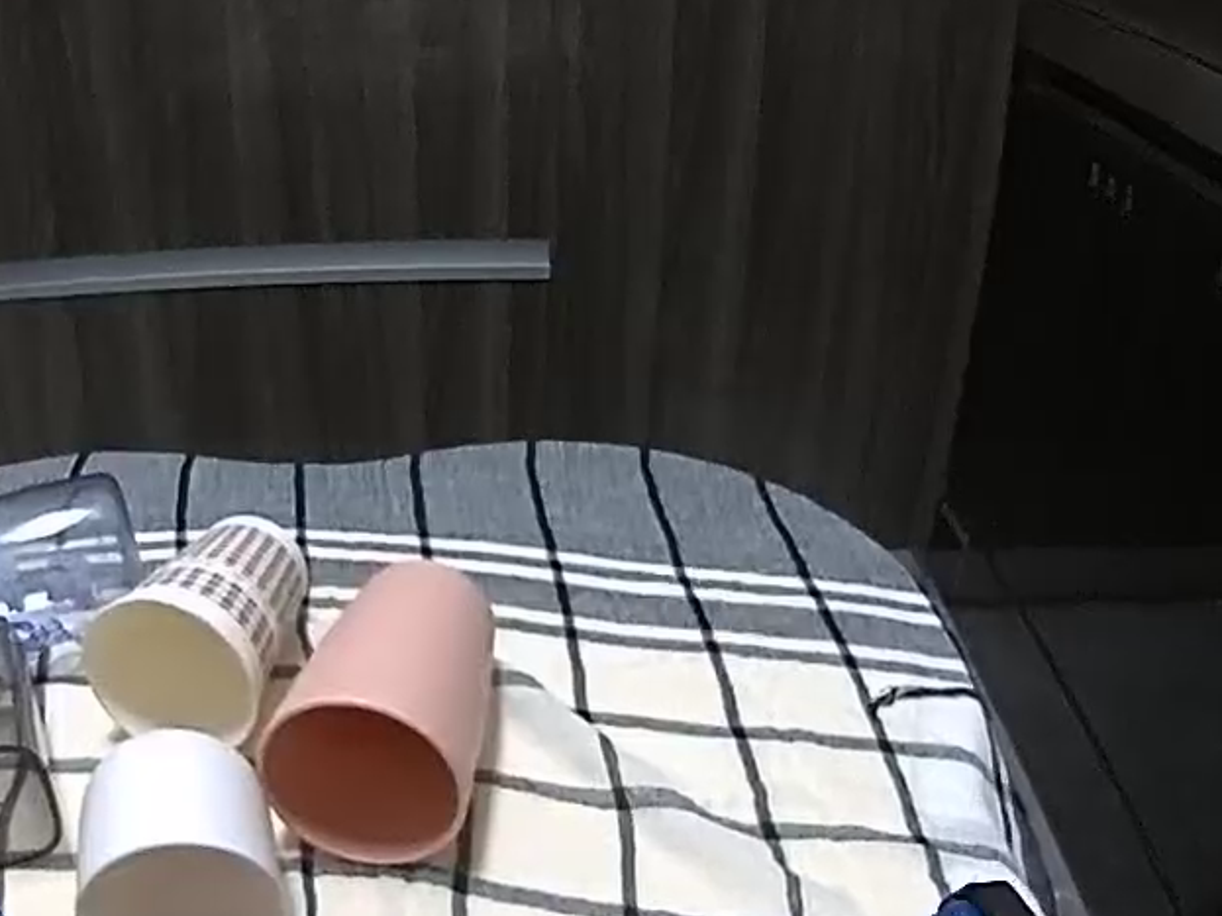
(1) If sunlight bounced off a mirror at the pink cup located at x=367, y=754 and landed on the white cup located at x=181, y=885, which way in the frame would the reflected light travel, left or right?
Solution: left
(2) If this photo were flipped left to right, which half would the white cup located at x=181, y=885 appear in, left or right?
Solution: right
